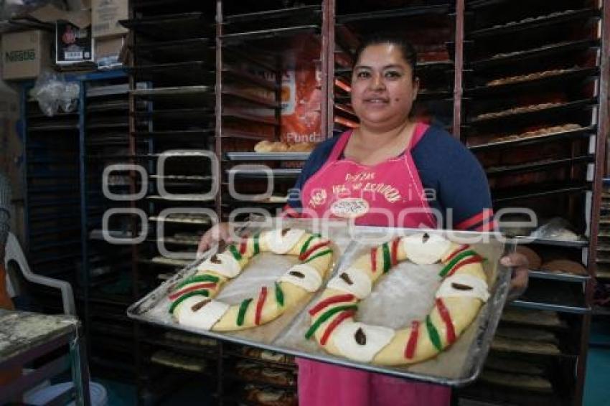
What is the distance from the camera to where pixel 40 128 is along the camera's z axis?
135 inches

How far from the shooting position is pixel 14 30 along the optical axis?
3.46 meters

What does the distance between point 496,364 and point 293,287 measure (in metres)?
1.60

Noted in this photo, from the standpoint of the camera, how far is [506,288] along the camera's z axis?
3.48ft

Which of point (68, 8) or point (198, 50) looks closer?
point (198, 50)

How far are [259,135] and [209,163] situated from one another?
0.40 m

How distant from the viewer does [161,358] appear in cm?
282

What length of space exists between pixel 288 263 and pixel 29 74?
10.6 ft

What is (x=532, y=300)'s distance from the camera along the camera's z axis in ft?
6.42

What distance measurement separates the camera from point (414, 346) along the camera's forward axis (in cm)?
95

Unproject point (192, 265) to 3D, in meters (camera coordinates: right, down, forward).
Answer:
(-0.39, 0.22, 1.42)

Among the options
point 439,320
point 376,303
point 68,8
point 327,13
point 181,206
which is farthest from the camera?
point 68,8

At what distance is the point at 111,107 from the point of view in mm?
2945

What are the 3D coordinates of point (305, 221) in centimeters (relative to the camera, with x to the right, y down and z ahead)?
(0, 7, 151)

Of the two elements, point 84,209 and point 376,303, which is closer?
point 376,303

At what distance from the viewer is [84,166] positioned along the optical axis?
124 inches

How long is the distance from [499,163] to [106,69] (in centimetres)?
280

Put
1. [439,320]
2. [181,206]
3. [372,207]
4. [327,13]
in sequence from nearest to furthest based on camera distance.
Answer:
[439,320], [372,207], [327,13], [181,206]

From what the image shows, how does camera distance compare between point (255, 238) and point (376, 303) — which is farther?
point (255, 238)

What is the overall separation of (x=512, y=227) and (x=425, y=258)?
1.07 meters

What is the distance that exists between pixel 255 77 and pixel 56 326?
1938mm

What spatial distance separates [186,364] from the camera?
2.72 m

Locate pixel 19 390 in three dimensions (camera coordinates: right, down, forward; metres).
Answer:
(-0.93, 0.61, 1.33)
